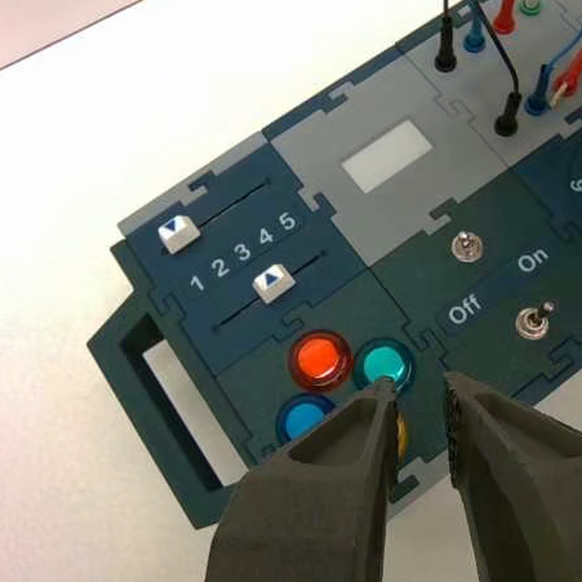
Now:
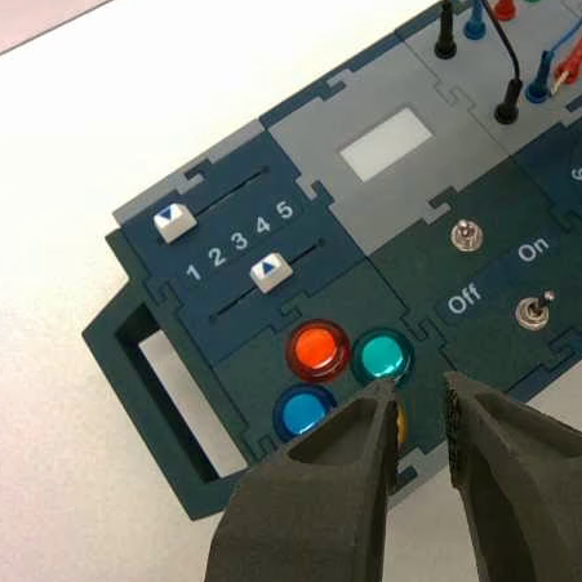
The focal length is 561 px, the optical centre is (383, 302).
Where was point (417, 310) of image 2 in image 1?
[418, 320]
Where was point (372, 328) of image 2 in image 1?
[373, 338]
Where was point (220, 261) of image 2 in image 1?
[223, 272]
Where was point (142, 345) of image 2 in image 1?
[146, 355]
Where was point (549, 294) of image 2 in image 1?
[548, 305]
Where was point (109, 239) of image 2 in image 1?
[113, 250]
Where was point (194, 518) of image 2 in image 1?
[197, 526]
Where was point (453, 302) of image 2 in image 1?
[454, 312]
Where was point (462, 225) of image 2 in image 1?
[463, 236]
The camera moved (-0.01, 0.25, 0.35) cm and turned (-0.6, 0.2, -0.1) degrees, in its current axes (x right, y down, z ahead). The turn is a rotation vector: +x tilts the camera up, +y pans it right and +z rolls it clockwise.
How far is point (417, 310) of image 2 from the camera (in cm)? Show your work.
Same point in image 1: (418, 320)
Lens distortion: small
Corrected for the turn = (418, 320) rotated by (0.6, -0.2, 0.1) degrees = (416, 314)
Parallax in y = 314 − 310 = 4 px, too small to triangulate
Depth ≈ 30.0 cm
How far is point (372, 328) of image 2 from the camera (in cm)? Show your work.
Same point in image 1: (373, 338)
Lens distortion: small
Corrected for the turn = (373, 338) rotated by (0.6, -0.2, 0.1) degrees = (371, 332)
Parallax in y = 332 − 328 = 4 px, too small to triangulate
Depth ≈ 29.9 cm
